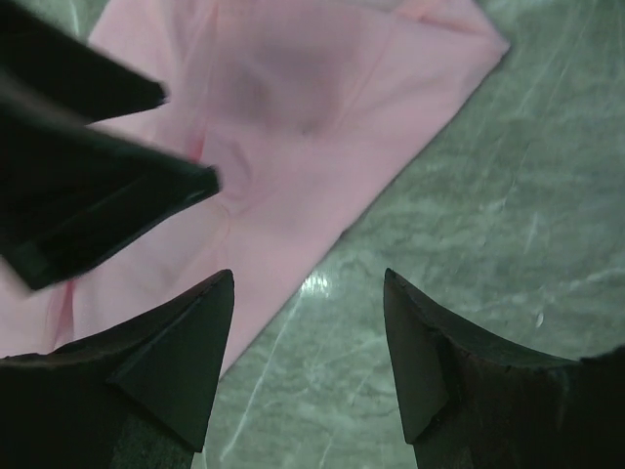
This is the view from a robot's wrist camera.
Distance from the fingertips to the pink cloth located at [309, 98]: 7 inches.
